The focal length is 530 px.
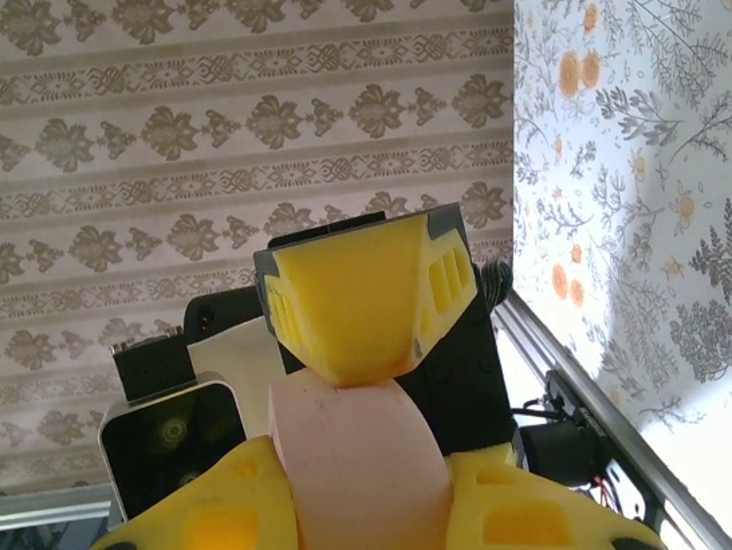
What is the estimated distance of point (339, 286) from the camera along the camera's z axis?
9.7 cm

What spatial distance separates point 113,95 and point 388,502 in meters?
0.707

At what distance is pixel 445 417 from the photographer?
16.6cm

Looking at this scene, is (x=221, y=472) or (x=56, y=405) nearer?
(x=221, y=472)

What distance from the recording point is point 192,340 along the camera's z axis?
181 millimetres

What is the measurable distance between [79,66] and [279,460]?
0.708 metres

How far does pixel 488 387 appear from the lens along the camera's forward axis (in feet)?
0.546

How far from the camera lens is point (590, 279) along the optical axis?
47.5 cm

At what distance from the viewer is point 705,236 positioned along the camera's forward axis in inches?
12.48

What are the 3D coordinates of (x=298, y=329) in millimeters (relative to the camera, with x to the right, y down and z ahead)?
(-14, 11, 105)

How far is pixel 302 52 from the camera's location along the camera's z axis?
0.655 m

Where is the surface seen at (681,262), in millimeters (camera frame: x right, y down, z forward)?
(209, -8, 343)

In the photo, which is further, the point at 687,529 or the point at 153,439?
the point at 687,529

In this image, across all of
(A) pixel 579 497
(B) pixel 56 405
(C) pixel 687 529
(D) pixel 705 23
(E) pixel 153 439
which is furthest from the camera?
(B) pixel 56 405

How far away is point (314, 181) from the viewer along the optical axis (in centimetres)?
71.5

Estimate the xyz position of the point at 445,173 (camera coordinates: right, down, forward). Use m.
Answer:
(0.110, -0.139, 0.724)

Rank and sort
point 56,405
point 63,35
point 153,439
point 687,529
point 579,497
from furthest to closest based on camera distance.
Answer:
point 56,405 > point 63,35 > point 687,529 > point 153,439 > point 579,497

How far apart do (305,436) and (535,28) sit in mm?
551

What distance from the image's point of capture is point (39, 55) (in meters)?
0.631

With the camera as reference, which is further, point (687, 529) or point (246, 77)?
point (246, 77)

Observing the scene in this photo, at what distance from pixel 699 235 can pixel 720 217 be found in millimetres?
22

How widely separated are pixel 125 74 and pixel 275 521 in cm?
70.3

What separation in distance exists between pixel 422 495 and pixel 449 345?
0.285 ft
